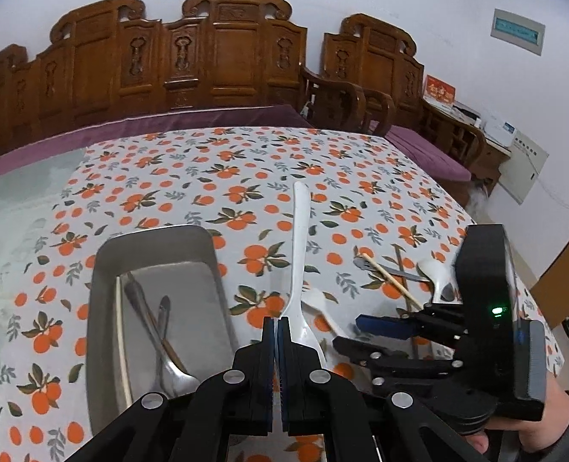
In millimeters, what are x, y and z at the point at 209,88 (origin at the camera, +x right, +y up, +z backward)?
(-343, 684, -1071)

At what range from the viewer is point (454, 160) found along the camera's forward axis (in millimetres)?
1202

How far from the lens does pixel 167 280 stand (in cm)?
26.1

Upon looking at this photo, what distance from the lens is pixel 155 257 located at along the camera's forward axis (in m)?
0.265

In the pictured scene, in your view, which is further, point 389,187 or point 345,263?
point 389,187

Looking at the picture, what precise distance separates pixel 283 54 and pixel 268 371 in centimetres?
137.7

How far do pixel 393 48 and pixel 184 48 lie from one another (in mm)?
1150

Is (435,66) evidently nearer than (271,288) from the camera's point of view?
No

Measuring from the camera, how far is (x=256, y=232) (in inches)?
13.46

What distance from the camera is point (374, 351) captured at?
0.176 meters

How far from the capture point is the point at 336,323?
25.8cm

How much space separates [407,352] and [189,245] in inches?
10.41

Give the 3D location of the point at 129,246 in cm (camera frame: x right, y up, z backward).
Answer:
(-16.3, -1.3, -24.2)

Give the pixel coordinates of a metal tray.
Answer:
[105,260]

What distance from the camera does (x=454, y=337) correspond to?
163 millimetres

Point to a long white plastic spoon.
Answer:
(300, 234)

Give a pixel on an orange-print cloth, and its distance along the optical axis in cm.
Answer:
(199,174), 43.3 cm

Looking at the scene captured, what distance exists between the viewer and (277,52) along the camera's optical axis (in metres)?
1.080

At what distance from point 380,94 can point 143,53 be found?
1045 millimetres

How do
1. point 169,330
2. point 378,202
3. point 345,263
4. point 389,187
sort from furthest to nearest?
point 389,187 → point 378,202 → point 345,263 → point 169,330
